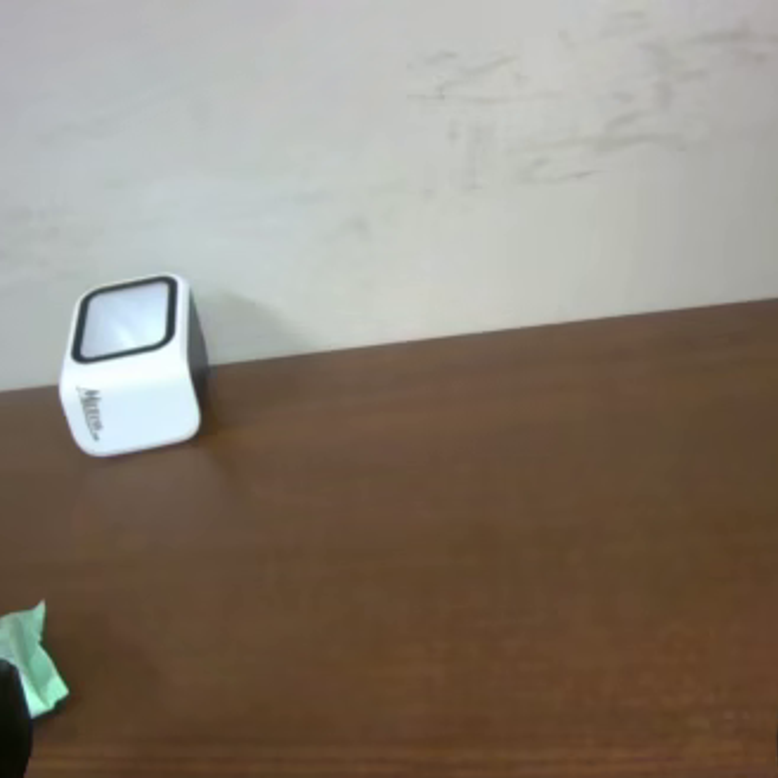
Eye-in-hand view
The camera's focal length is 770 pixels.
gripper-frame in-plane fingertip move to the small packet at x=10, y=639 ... 17.1 centimeters left, then 15.2 centimeters down.
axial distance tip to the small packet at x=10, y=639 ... 19.0 centimeters.
